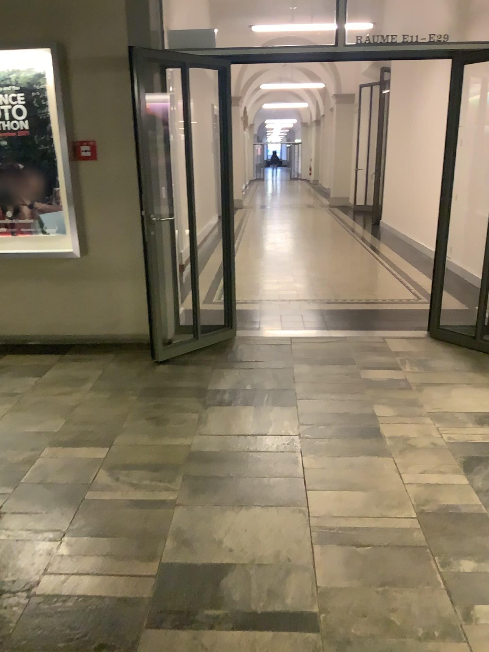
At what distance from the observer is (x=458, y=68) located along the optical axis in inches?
154

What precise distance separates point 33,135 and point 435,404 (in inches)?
133

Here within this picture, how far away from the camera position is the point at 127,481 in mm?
2562

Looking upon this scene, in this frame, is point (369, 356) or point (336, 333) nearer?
point (369, 356)

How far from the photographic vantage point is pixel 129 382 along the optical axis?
3.68 meters

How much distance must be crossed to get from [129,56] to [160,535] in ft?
10.6

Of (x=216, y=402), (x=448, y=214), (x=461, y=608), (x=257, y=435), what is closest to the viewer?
(x=461, y=608)

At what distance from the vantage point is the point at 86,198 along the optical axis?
4137 millimetres

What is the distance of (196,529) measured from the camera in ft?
7.29

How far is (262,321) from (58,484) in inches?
103

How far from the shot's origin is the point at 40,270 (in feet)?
14.2

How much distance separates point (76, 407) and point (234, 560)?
1.65 meters

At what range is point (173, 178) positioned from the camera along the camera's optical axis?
4.53 m

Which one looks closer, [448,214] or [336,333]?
[448,214]

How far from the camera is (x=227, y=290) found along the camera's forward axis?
4.44 m

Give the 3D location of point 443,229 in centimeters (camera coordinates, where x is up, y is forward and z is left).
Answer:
(69, 419, -154)

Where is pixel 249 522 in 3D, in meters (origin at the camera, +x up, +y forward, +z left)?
(-0.85, 2.27, -0.03)

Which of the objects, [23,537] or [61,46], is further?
[61,46]

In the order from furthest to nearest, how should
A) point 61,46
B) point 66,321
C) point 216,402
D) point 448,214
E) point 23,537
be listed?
point 66,321, point 448,214, point 61,46, point 216,402, point 23,537

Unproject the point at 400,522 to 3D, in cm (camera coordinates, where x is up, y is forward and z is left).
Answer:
(-84, 224, -65)

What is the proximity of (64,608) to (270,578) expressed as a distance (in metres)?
0.72

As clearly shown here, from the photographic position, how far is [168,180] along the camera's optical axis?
456cm

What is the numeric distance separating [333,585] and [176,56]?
3.64 meters
